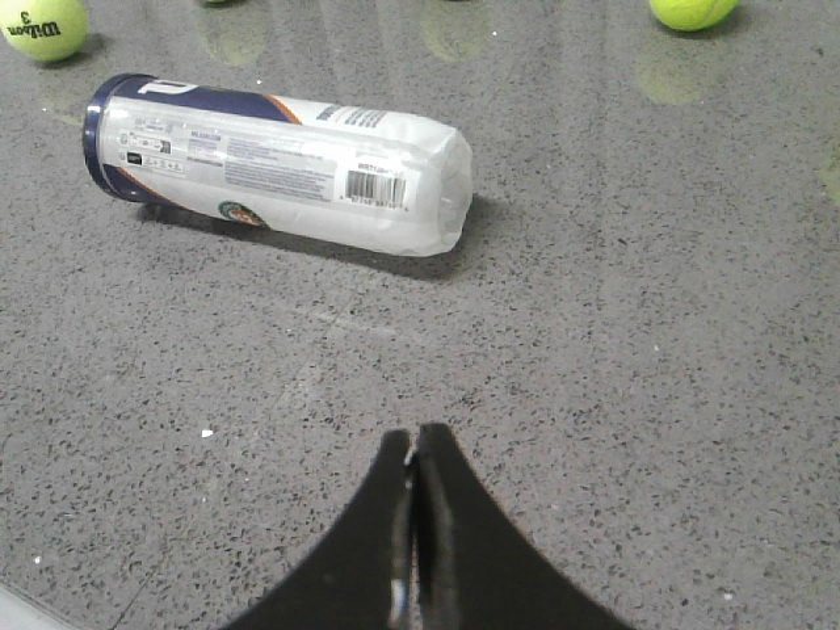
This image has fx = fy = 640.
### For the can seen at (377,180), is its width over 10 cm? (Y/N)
N

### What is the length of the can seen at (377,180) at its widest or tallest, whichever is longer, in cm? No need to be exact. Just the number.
22

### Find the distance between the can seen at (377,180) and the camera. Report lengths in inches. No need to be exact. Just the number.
12

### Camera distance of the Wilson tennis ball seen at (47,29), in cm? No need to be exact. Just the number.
55

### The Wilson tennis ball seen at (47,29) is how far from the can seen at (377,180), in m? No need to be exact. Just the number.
0.41

